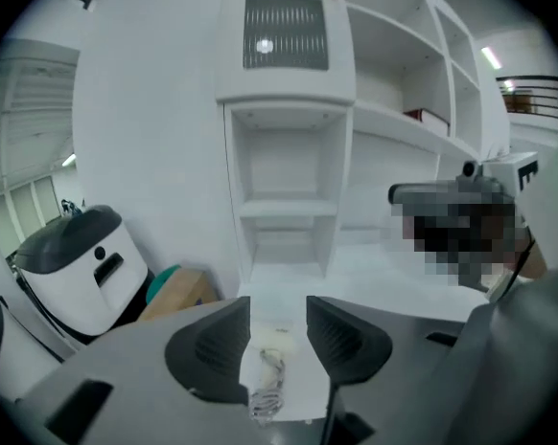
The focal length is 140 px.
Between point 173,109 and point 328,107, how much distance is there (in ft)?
1.98

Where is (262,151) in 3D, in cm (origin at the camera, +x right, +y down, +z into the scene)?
(-6.4, -27.5, 52.8)

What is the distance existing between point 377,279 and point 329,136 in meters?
0.52

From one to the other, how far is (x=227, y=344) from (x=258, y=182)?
0.56m

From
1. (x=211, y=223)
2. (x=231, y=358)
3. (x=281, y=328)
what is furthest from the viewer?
(x=211, y=223)

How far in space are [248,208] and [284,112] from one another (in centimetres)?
26.0

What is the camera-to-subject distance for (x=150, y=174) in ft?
1.78

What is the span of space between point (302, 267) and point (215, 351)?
19.57 inches

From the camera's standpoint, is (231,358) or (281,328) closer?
(231,358)

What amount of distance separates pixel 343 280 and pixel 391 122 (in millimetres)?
518

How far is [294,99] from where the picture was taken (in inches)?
10.11

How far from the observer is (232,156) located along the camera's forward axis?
312mm

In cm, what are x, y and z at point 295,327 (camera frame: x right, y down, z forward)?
(4.5, 28.2, 33.2)

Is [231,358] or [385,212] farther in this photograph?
[385,212]

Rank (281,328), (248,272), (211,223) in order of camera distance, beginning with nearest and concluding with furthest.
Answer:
(281,328) → (248,272) → (211,223)

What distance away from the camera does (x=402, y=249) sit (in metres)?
0.57

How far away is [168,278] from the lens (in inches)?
23.19

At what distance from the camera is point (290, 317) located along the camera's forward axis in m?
0.36

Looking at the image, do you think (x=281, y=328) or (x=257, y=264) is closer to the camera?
(x=281, y=328)

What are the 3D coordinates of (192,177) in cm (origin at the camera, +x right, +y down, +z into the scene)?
(-37.1, -19.6, 55.4)

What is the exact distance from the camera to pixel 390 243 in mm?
617

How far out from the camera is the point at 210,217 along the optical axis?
62.6 cm

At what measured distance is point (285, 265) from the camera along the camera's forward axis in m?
0.54
